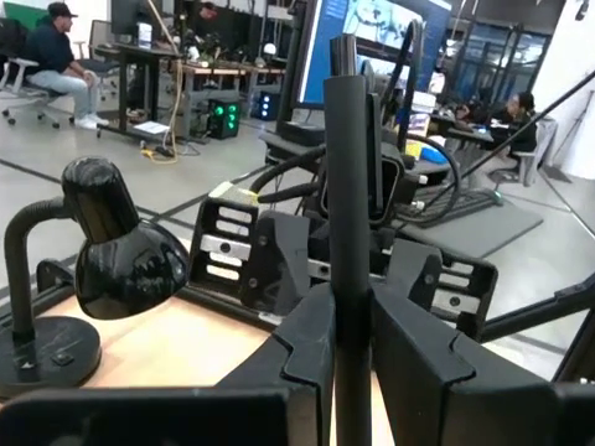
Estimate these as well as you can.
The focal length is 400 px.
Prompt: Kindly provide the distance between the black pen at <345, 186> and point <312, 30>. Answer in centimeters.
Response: They're about 107.2 centimetres apart.

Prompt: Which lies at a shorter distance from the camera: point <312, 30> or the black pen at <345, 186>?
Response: Looks like the black pen at <345, 186>.

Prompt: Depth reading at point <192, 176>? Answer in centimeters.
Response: The camera is 376.2 centimetres from point <192, 176>.

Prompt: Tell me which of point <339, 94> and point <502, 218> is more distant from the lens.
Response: Farther: point <502, 218>

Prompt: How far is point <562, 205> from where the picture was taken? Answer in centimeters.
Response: About 487.9 centimetres.

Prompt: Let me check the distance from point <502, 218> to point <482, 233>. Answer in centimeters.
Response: Looks like 21.7 centimetres.

